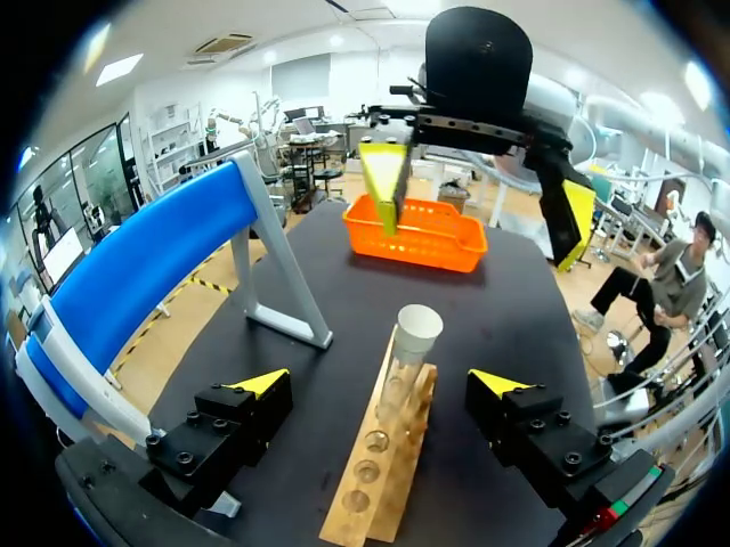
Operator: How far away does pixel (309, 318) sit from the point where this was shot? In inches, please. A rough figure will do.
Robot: Roughly 12 in.
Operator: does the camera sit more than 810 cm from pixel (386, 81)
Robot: no
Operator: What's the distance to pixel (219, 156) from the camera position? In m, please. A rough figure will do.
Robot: I'd estimate 2.14 m.
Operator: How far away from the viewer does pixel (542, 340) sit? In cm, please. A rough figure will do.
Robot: About 36 cm.
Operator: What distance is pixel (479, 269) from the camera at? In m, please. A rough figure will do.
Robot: Pixel (479, 269) sits about 0.50 m away.
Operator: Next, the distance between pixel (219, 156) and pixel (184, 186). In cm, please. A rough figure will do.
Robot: It comes to 302 cm.
